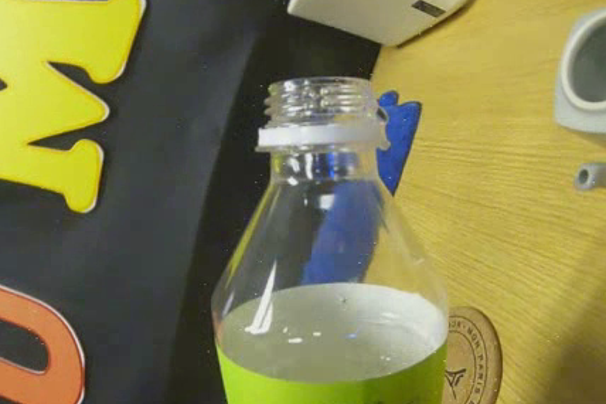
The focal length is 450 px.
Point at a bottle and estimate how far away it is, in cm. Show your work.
Location: (330, 298)
Edges: (217, 343), (445, 343)
Apparent span = 445 - 217 = 228 px
Physical span ≈ 5.1 cm
Distance = focal length * physical span / apparent span = 450 * 5.1 / 228 = 10.1 cm
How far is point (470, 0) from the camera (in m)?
0.359
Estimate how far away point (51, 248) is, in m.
0.514
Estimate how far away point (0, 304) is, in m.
0.535
